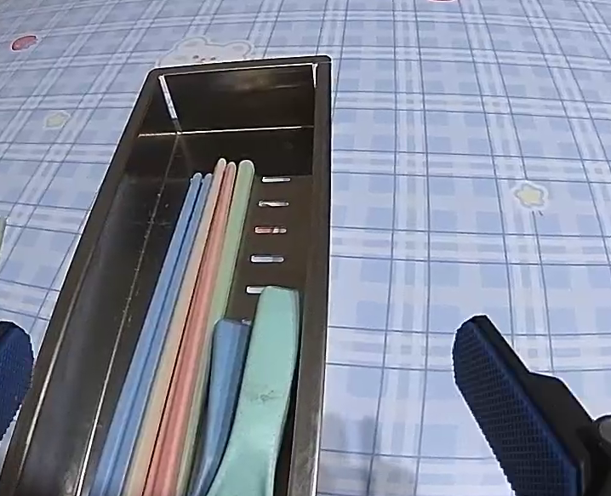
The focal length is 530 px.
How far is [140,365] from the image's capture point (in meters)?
0.197

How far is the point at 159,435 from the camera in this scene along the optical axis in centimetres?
17.7

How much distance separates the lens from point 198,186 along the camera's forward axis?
0.834 ft

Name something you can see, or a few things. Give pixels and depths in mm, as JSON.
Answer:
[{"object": "blue plaid tablecloth", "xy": [539, 135], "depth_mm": 262}]

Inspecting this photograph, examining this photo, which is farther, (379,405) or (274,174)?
(274,174)

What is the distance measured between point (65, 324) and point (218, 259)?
0.241 ft

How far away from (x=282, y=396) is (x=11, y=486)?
0.091 meters

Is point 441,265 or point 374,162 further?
point 374,162

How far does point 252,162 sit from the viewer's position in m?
0.257

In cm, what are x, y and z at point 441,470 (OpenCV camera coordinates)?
(4.9, 7.9, 16.9)

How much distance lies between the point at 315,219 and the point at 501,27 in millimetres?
241

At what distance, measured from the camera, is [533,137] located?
26.1cm

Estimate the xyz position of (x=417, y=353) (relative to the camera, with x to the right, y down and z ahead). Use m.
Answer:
(0.044, 0.041, 0.198)

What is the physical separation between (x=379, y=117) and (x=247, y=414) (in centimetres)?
18.7

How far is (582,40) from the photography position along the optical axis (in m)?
0.314

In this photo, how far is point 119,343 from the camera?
0.206 metres

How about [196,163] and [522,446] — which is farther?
[196,163]

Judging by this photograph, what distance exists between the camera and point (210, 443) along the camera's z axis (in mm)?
161
